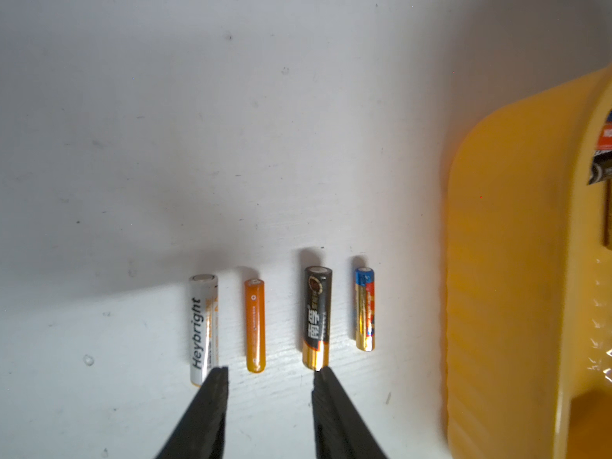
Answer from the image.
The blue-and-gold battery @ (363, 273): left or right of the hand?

right

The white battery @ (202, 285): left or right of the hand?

left

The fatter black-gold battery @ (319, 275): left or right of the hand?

right

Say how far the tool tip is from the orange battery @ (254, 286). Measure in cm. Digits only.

4.2

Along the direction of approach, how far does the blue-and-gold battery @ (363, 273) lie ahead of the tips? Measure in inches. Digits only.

2.0

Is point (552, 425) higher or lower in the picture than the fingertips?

lower

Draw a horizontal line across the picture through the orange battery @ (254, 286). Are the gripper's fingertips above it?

no

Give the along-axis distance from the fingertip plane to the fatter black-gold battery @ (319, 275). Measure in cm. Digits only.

4.3

